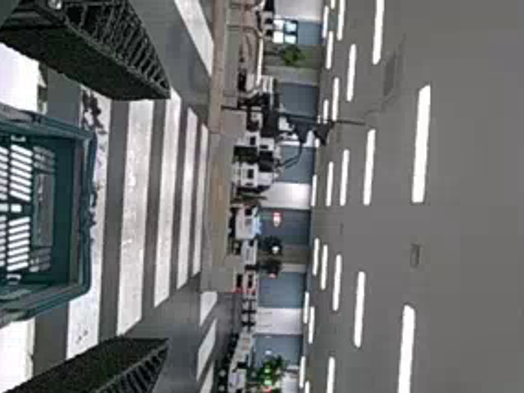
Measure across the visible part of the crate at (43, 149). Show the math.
True size ≈ 19.8 cm
Opposite edges: (41, 116), (41, 313)
Size in the image = 313 − 116 = 197 px
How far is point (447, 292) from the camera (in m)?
3.521
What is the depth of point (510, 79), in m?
2.780
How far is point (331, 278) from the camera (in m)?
9.638
